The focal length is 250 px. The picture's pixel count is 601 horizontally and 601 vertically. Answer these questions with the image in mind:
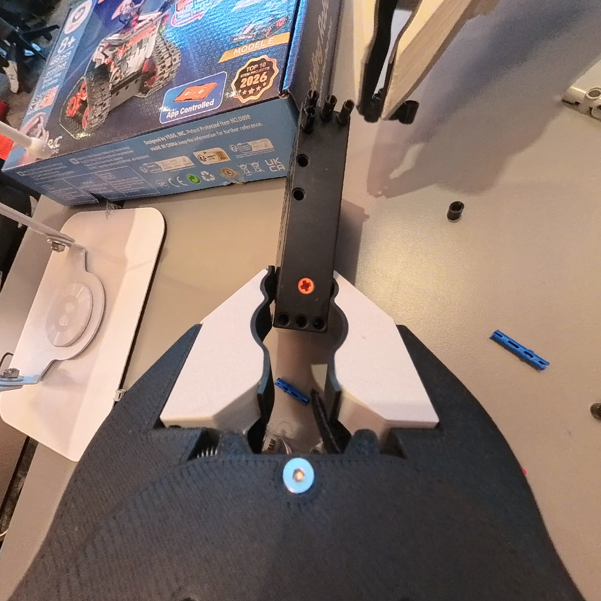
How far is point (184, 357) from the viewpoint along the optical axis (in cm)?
8.0

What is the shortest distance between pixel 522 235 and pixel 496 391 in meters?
0.084

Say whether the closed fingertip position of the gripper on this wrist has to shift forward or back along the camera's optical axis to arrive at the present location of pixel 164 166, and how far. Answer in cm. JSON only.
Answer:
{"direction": "forward", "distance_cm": 5.5}

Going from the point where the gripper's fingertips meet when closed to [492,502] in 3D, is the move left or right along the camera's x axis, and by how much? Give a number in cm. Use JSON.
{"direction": "right", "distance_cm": 3.7}

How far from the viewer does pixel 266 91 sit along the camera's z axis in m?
0.143

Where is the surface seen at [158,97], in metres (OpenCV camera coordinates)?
(-0.101, -0.145, 0.179)

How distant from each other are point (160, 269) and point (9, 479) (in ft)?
0.779

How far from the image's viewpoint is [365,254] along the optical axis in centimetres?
16.3

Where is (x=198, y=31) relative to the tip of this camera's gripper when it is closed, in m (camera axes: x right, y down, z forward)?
(-0.073, -0.177, 0.028)

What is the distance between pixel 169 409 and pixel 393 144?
20.0 cm

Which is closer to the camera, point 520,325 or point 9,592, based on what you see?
point 520,325

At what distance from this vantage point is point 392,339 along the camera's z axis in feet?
0.285

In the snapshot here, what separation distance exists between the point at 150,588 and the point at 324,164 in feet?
0.444

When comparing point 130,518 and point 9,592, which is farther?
point 9,592

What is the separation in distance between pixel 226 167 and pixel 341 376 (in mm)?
189

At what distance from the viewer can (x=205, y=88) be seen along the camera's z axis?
0.534ft

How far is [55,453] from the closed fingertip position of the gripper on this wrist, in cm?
26.7

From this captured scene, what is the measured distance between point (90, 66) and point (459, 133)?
0.321 metres

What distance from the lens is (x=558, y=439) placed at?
11.2 cm

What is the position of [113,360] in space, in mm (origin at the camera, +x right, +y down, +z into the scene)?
(-160, 51, 215)

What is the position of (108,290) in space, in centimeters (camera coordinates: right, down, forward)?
(-18.2, -1.0, 23.9)

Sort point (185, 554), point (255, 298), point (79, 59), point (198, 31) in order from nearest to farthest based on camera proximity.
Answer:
point (185, 554), point (255, 298), point (198, 31), point (79, 59)

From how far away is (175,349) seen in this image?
0.083 meters

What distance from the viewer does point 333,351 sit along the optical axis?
8.2cm

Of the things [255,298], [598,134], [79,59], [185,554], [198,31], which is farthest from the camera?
[79,59]

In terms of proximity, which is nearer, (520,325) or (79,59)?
(520,325)

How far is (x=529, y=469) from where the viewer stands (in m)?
0.113
